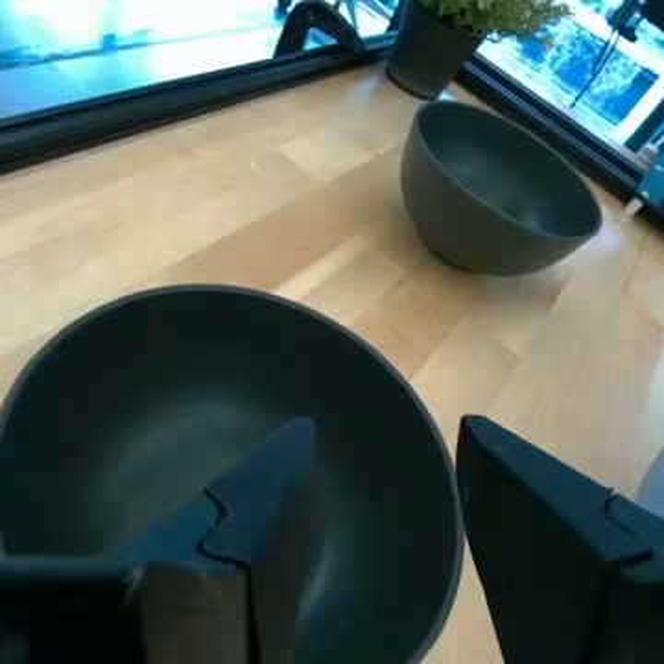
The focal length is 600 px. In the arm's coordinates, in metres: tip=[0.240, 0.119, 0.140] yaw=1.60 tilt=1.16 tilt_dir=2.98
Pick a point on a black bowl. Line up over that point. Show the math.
Black bowl: at (515, 187)
Going straight down, the gripper lands: below the picture
Offset right in the picture ≈ 0.199 m
Offset up in the picture ≈ 0.365 m
Picture right, in the arm's axes = (cos(yaw), sin(yaw)) = (cos(1.60), sin(1.60)) = (-0.029, 1.000)
Picture up, in the arm's axes = (-sin(yaw), cos(yaw)) = (-1.000, -0.029)
Move = offset right × picture right + offset up × picture up = 0.199 × (-0.029, 1.000) + 0.365 × (-1.000, -0.029) = (-0.371, 0.188) m
New position = tip + move = (0.240, 0.119) + (-0.371, 0.188) = (-0.131, 0.307) m
Distance to move = √((-0.371)² + 0.188²) = 0.416 m
Lined up already (within 0.02 m)? 0.416 ≥ 0.02, so no
